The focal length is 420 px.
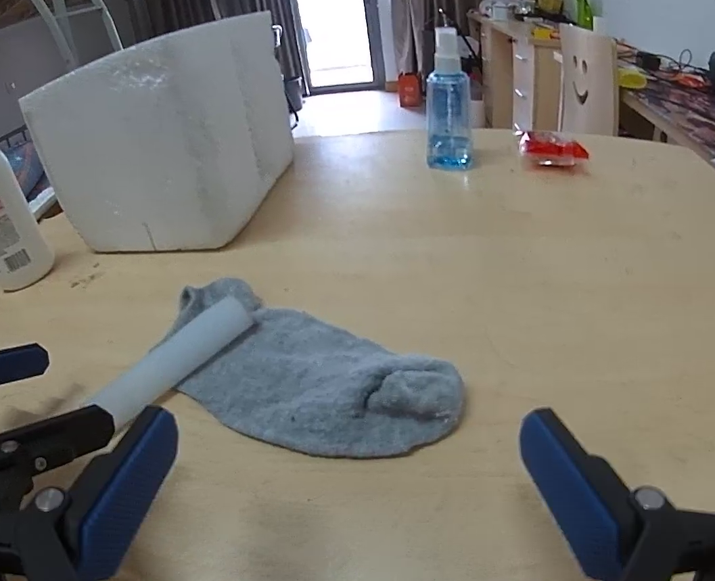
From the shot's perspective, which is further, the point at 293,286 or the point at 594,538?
the point at 293,286

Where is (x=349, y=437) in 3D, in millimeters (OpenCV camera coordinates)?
(-3, 61, 166)

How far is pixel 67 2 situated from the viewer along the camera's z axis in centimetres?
183.7

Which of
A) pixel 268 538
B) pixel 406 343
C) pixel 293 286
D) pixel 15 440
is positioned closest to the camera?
pixel 15 440

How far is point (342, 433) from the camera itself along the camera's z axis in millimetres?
167

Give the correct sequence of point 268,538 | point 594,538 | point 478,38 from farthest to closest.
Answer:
point 478,38 > point 268,538 > point 594,538

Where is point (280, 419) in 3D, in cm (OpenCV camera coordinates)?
(-3.4, 5.8, 17.7)

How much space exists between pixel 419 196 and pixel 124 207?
237 mm

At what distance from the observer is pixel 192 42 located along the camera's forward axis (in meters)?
0.22

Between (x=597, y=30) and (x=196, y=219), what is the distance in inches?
67.11

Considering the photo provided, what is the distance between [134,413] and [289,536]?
10.7 centimetres

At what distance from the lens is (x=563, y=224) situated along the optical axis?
0.28 m

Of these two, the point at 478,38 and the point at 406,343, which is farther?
the point at 478,38

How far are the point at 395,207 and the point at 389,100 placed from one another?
320.4 cm

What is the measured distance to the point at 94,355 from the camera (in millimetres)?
227

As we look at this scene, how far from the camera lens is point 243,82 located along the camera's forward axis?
0.29 m

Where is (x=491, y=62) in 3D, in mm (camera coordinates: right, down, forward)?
(784, -1322, 2061)

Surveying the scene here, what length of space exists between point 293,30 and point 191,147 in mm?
3565

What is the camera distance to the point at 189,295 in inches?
9.64

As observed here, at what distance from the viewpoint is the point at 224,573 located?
0.13 meters

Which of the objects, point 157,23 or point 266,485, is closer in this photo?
point 266,485

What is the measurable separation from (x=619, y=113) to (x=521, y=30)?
3.954ft

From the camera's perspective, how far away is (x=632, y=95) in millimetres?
586
